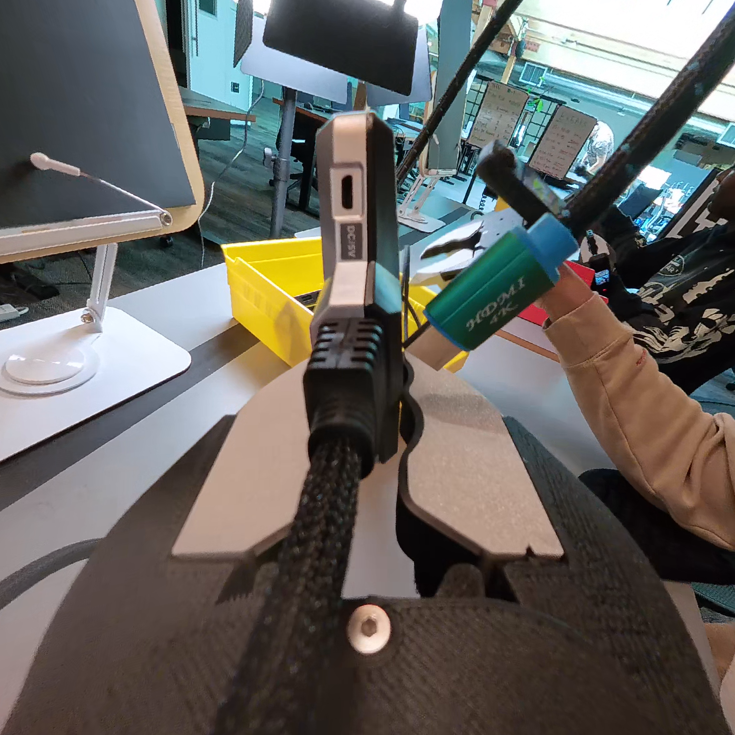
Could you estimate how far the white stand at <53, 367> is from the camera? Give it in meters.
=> roughly 0.369 m
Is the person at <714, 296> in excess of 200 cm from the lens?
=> no
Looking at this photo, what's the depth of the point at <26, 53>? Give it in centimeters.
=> roughly 26.4 cm
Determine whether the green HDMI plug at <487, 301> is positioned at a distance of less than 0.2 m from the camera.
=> yes
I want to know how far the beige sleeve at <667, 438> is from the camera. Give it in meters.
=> roughly 0.394 m
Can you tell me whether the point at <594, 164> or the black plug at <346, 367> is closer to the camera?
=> the black plug at <346, 367>
